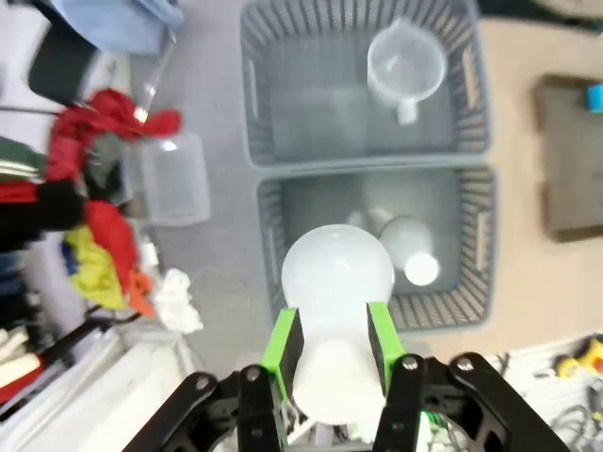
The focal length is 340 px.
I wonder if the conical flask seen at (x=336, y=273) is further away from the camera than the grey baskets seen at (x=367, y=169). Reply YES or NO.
NO.
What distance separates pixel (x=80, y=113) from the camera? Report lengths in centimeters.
Estimated at 118.5 cm.
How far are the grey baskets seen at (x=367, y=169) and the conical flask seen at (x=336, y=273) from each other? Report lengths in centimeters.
Close to 22.6 cm.
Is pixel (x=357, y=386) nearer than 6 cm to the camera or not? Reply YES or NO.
NO.
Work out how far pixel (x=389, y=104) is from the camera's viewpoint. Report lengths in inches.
That's 19.1 in.
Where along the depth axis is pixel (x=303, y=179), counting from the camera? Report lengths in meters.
I'd say 0.526 m.
